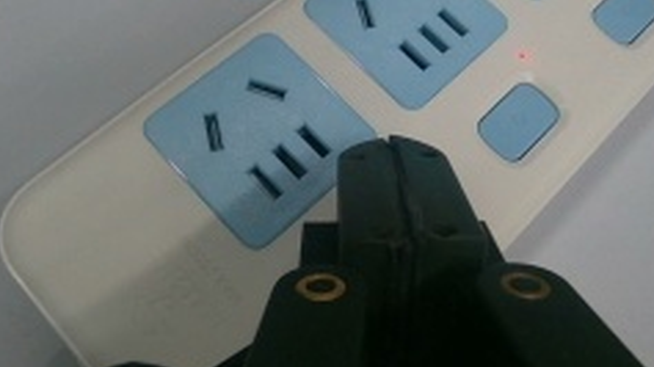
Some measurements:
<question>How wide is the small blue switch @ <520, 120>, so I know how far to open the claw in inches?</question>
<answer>~0.4 in</answer>
